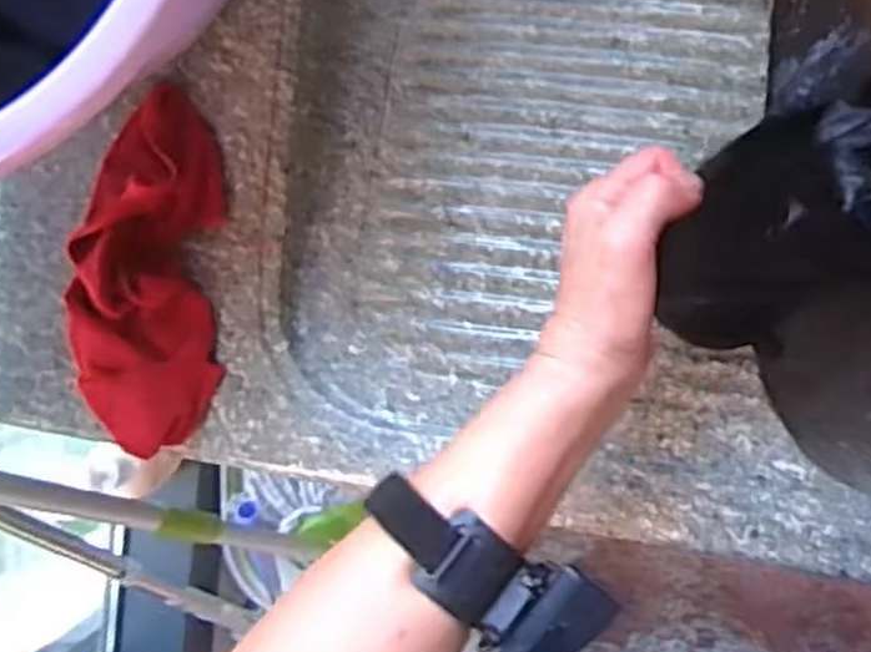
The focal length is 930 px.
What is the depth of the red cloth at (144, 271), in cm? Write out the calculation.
Endpoints: (159, 81), (147, 459)
True span ≈ 22.6 cm
Apparent span = √((159 − 147)² + (459 − 81)²) = 378 px
Depth = focal length × true span / apparent span = 930 × 22.6 / 378 = 55.6 cm
